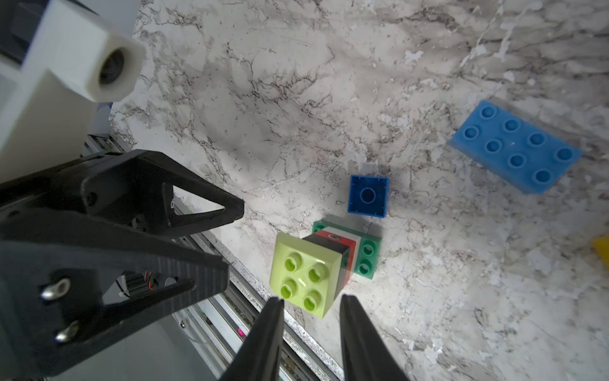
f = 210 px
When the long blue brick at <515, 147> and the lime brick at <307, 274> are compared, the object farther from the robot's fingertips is the long blue brick.
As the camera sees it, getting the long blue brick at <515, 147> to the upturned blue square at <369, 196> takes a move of 88 millimeters to the left, 33 millimeters down and 41 millimeters forward.
